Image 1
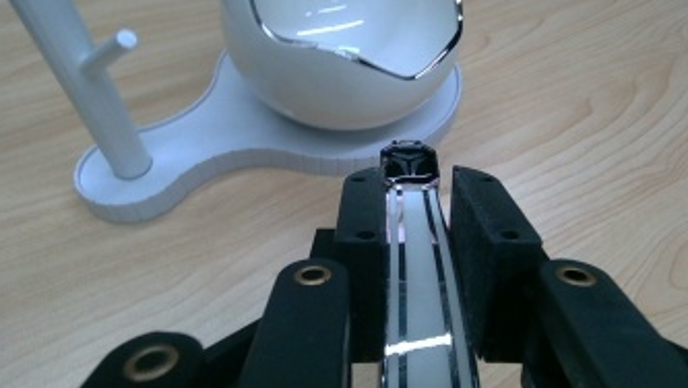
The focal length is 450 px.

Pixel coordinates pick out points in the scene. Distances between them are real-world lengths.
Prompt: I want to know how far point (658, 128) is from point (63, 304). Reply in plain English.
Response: Between point (658, 128) and point (63, 304), the distance is 37.3 cm.

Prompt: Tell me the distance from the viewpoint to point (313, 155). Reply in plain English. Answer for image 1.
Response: From where the picture was taken, point (313, 155) is about 25.8 cm away.

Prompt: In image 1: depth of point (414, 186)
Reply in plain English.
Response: The camera is separated from point (414, 186) by 13.4 cm.

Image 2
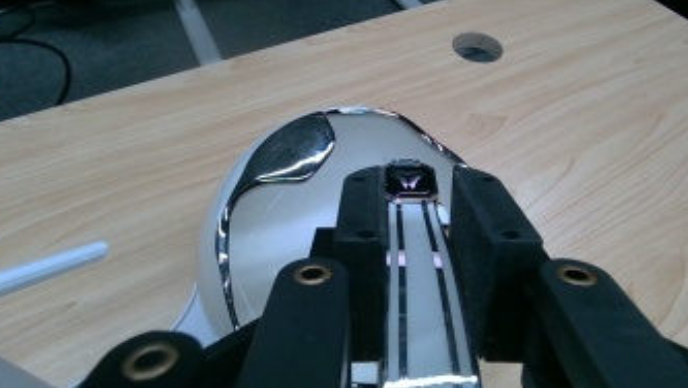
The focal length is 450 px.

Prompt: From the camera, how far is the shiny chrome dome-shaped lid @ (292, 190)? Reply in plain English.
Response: The camera is separated from the shiny chrome dome-shaped lid @ (292, 190) by 17.5 cm.

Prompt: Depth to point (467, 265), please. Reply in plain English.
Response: Point (467, 265) lies at roughly 8.7 cm from the camera.

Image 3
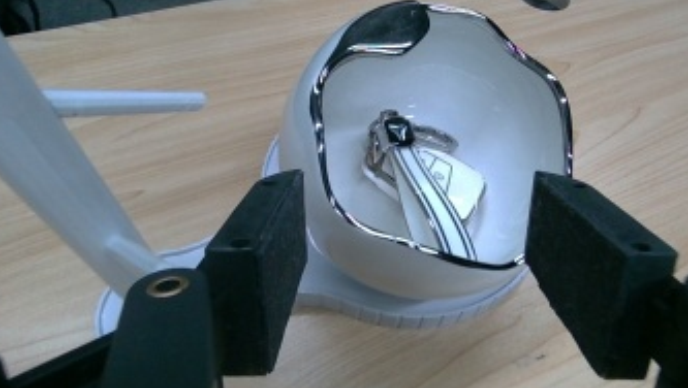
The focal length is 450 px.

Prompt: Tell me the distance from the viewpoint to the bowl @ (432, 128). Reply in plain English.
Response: From the viewpoint of this photo, the bowl @ (432, 128) is 24.4 cm away.

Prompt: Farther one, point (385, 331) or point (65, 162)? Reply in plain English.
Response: Between point (385, 331) and point (65, 162), the more distant from the lens is point (385, 331).

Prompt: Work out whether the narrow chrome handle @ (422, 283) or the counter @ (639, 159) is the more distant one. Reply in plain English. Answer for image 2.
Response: Of the two, the narrow chrome handle @ (422, 283) and the counter @ (639, 159), the farther is the counter.

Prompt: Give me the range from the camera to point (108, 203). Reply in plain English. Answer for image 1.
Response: The camera sees point (108, 203) at a depth of 23.7 cm.

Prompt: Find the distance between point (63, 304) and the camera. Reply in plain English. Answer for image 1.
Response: The camera sees point (63, 304) at a depth of 21.9 cm.

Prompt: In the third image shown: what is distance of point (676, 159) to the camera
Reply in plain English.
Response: The camera depth at point (676, 159) is 29.6 cm.

